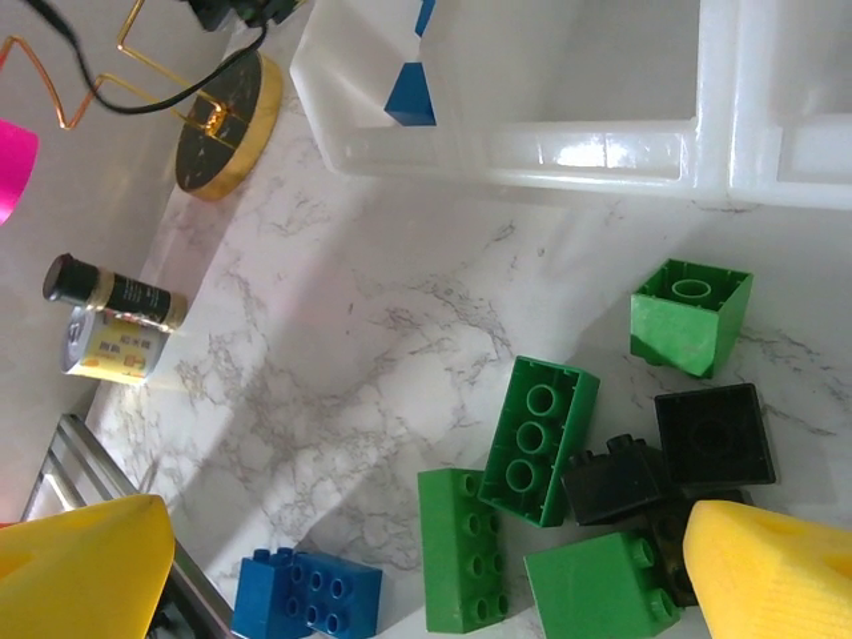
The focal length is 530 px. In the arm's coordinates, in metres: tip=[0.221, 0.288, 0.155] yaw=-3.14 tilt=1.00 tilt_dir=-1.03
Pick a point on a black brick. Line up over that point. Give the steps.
Black brick: at (615, 481)
Where the gripper would land: (646, 528)
Gap right in the picture ≈ -0.005 m
Gap up in the picture ≈ 0.015 m
Picture right, in the arm's axes = (cos(yaw), sin(yaw)) = (cos(-3.14), sin(-3.14)) = (-1.000, -0.002)
Picture up, in the arm's axes = (-sin(yaw), cos(yaw)) = (0.002, -1.000)
Move = gap right × picture right + gap up × picture up = -0.005 × (-1.000, -0.002) + 0.015 × (0.002, -1.000) = (0.005, -0.015) m
Target = tip + move = (0.221, 0.288) + (0.005, -0.015) = (0.226, 0.273) m
Length of the move = √(0.005² + (-0.015)²) = 0.016 m
Lined up already (within 0.02 m)? 0.016 < 0.02, so yes
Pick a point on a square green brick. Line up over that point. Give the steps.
Square green brick: at (691, 313)
Where the gripper would land: (646, 528)
Gap right in the picture ≈ 0.028 m
Gap up in the picture ≈ 0.069 m
Picture right, in the arm's axes = (cos(yaw), sin(yaw)) = (cos(-3.14), sin(-3.14)) = (-1.000, -0.002)
Picture up, in the arm's axes = (-sin(yaw), cos(yaw)) = (0.002, -1.000)
Move = gap right × picture right + gap up × picture up = 0.028 × (-1.000, -0.002) + 0.069 × (0.002, -1.000) = (-0.028, -0.069) m
Target = tip + move = (0.221, 0.288) + (-0.028, -0.069) = (0.193, 0.219) m
Length of the move = √((-0.028)² + (-0.069)²) = 0.074 m
Lined up already (within 0.02 m)? 0.074 ≥ 0.02, so no
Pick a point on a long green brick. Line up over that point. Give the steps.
Long green brick: at (539, 441)
Where the gripper would land: (646, 528)
Gap right in the picture ≈ -0.042 m
Gap up in the picture ≈ 0.035 m
Picture right, in the arm's axes = (cos(yaw), sin(yaw)) = (cos(-3.14), sin(-3.14)) = (-1.000, -0.002)
Picture up, in the arm's axes = (-sin(yaw), cos(yaw)) = (0.002, -1.000)
Move = gap right × picture right + gap up × picture up = -0.042 × (-1.000, -0.002) + 0.035 × (0.002, -1.000) = (0.042, -0.035) m
Target = tip + move = (0.221, 0.288) + (0.042, -0.035) = (0.263, 0.253) m
Length of the move = √(0.042² + (-0.035)²) = 0.055 m
Lined up already (within 0.02 m)? 0.055 ≥ 0.02, so no
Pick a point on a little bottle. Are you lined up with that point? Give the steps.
Little bottle: at (123, 292)
Where the gripper would land: (646, 528)
Gap right in the picture ≈ -0.397 m
Gap up in the picture ≈ 0.188 m
Picture right, in the arm's axes = (cos(yaw), sin(yaw)) = (cos(-3.14), sin(-3.14)) = (-1.000, -0.002)
Picture up, in the arm's axes = (-sin(yaw), cos(yaw)) = (0.002, -1.000)
Move = gap right × picture right + gap up × picture up = -0.397 × (-1.000, -0.002) + 0.188 × (0.002, -1.000) = (0.397, -0.187) m
Target = tip + move = (0.221, 0.288) + (0.397, -0.187) = (0.618, 0.101) m
Length of the move = √(0.397² + (-0.187)²) = 0.439 m
Lined up (within 0.02 m)? 0.439 ≥ 0.02, so no
